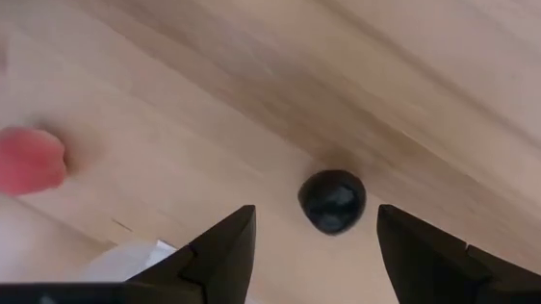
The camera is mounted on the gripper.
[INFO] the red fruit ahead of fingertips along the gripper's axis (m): 0.028
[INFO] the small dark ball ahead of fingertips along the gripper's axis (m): 0.012
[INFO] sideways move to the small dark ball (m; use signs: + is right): 0.004
